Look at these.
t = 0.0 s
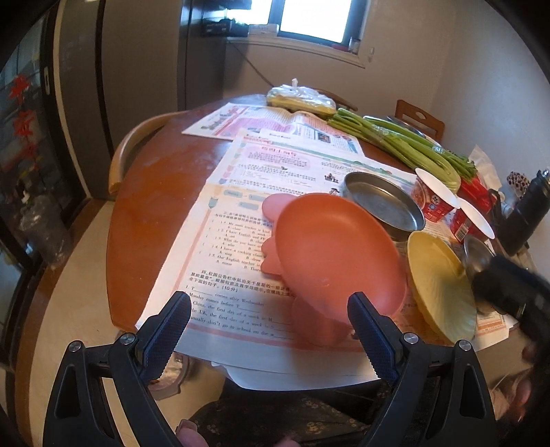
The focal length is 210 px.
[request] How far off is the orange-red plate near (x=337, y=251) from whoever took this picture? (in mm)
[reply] around 211mm
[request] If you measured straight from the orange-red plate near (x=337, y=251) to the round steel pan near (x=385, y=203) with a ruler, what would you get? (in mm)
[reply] around 157mm
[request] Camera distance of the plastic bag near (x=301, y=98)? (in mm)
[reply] around 512mm
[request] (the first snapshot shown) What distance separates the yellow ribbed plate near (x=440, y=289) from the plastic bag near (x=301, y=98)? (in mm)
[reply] around 571mm
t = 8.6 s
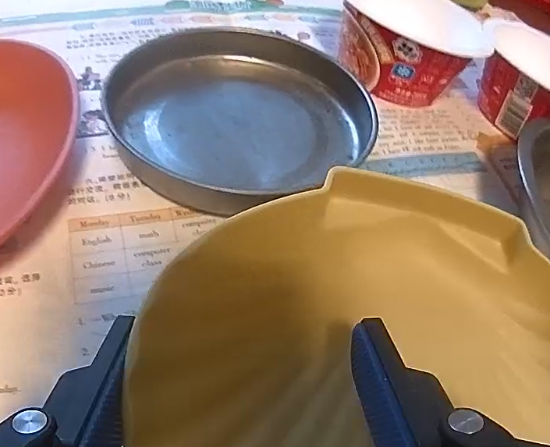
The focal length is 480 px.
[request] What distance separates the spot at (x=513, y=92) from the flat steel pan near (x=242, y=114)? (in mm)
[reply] around 170mm
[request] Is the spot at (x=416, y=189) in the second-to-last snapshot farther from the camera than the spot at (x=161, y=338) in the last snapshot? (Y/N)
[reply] Y
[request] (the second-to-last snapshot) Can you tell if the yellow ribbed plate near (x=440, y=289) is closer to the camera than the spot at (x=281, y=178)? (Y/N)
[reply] Y
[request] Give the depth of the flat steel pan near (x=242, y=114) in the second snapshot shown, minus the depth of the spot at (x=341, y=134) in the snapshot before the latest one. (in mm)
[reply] -230mm
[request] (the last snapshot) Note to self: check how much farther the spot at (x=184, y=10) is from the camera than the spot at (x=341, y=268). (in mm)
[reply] around 162mm
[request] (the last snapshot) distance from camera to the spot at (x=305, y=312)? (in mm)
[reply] around 141mm
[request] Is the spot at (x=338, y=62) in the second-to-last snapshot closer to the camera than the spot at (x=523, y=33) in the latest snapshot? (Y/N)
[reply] N
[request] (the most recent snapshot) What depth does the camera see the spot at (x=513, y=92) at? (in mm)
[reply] around 269mm
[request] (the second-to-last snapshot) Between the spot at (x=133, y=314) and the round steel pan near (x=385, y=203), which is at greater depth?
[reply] the round steel pan near (x=385, y=203)
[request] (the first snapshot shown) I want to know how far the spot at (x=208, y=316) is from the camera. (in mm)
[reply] around 151mm
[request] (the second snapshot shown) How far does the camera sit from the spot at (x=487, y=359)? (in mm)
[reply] around 145mm
